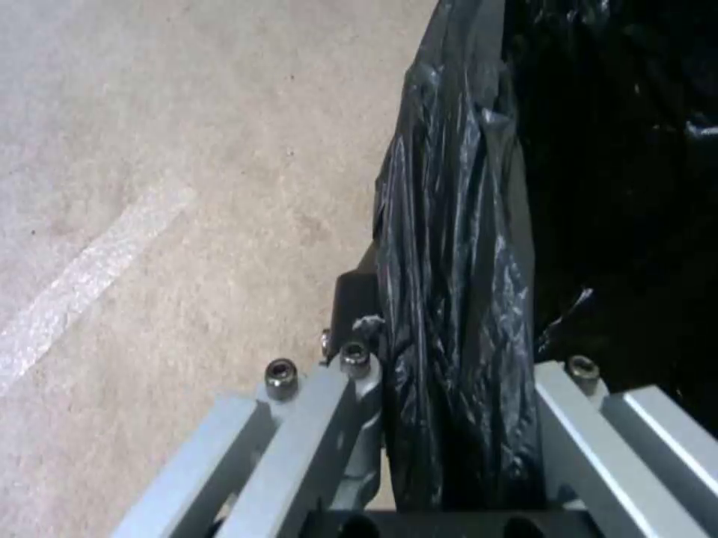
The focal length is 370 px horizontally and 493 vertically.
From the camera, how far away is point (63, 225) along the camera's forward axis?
1.057 feet

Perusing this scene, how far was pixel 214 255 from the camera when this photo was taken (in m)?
0.31

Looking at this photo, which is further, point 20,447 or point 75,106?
point 75,106

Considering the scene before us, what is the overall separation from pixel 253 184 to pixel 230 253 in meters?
0.05

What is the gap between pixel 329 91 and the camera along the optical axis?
364 mm

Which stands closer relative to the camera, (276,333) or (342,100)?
(276,333)

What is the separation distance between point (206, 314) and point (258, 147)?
12.6 centimetres

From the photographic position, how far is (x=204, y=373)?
0.29 metres

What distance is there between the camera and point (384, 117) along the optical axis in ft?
1.16

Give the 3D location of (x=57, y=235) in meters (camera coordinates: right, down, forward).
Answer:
(-0.264, -0.026, 0.319)

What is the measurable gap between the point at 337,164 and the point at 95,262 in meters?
0.22

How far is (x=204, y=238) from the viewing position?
1.046 ft

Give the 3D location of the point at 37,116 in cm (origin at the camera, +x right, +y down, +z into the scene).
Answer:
(-31.4, -11.6, 35.6)

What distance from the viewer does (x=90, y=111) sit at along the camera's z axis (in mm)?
358

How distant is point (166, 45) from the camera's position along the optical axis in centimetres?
38.3

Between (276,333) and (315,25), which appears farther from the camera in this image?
(315,25)

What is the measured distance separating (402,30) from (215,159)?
0.710 feet
